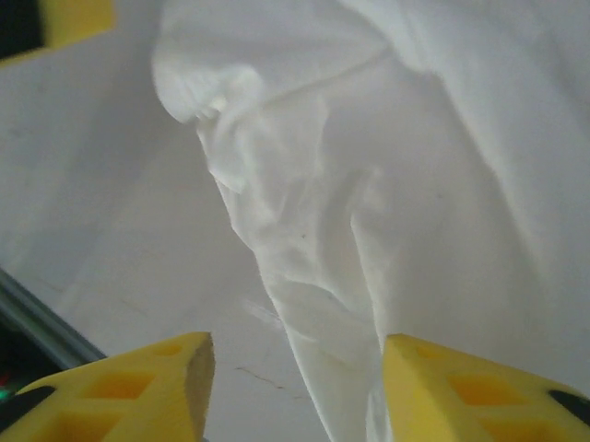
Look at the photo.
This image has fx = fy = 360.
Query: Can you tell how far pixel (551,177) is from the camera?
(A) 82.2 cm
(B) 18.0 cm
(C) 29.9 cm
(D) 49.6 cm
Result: B
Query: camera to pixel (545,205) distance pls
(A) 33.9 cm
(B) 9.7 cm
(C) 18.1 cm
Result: C
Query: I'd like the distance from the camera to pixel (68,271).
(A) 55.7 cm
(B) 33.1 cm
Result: B
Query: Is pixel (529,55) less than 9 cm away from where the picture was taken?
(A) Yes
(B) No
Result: B
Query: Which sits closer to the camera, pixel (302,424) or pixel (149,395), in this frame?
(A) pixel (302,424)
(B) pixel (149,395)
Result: B
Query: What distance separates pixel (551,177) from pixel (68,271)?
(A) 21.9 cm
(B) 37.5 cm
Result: B
